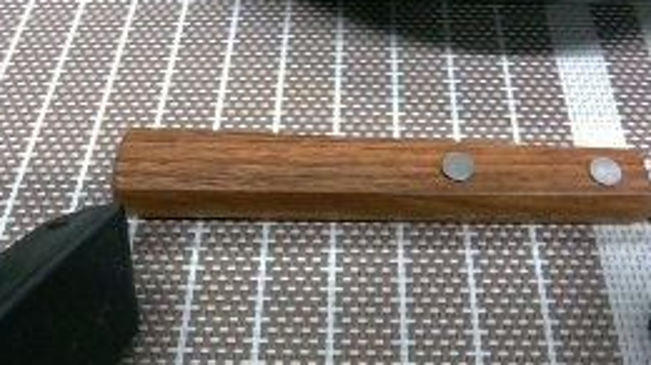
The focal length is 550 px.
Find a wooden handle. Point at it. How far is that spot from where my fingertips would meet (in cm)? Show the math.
Where the fingertips would meet: pixel (389, 246), depth ≈ 11.4 cm
Wooden handle: pixel (381, 176), depth ≈ 9.8 cm
Ahead = object depth − fingertip depth = 9.8 − 11.4 = -1.6 cm
Right of the fingertips ≈ -0.3 cm
Down from the fingertips ≈ -1.4 cm
Distance = √(ahead² + right² + down²) = √((-1.6)² + (-0.3)² + (-1.4)²) = 2.1 cm
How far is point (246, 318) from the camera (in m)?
0.097
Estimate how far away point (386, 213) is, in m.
0.101
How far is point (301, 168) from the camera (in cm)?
9.9
